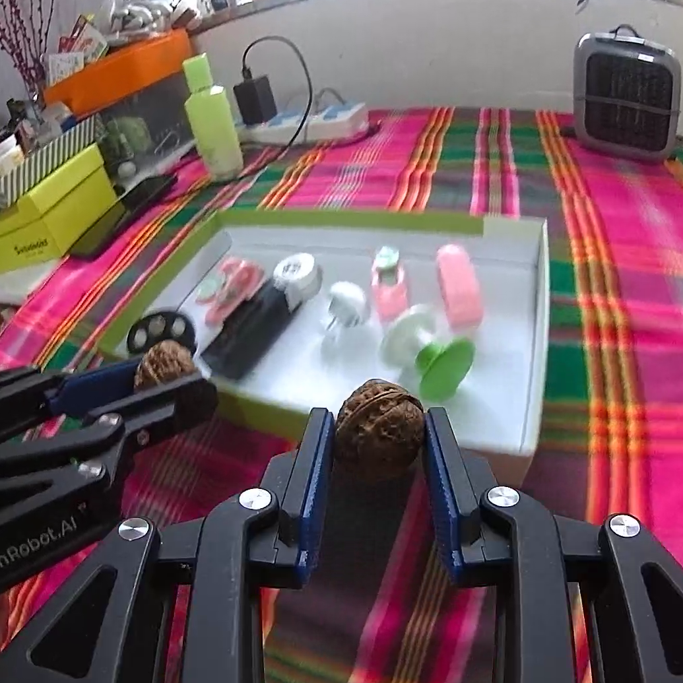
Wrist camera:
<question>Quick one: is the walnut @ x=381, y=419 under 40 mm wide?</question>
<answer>yes</answer>
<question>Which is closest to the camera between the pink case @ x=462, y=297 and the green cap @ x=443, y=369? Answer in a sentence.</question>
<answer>From the camera's viewpoint, the closer of the pink case @ x=462, y=297 and the green cap @ x=443, y=369 is the green cap.</answer>
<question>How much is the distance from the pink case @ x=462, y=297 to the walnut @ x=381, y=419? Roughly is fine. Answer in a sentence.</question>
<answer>From the pink case @ x=462, y=297 to the walnut @ x=381, y=419 it is 111 mm.</answer>
